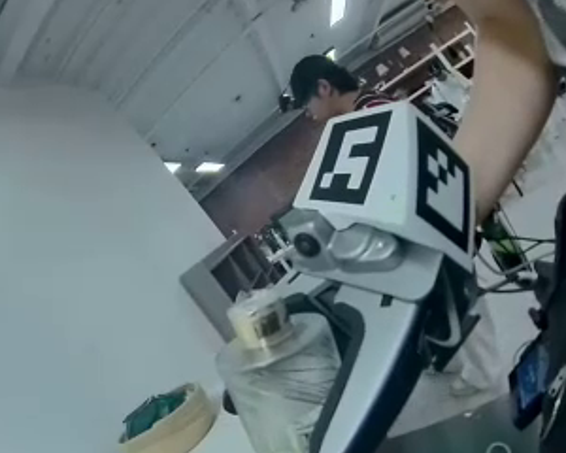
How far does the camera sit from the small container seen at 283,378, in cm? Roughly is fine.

approx. 14 cm

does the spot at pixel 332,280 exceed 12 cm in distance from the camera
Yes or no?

yes

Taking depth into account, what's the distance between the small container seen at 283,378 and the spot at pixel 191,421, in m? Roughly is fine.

approx. 0.48 m

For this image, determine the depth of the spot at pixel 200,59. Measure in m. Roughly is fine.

approx. 3.04 m

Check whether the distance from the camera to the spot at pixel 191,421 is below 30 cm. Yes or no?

no

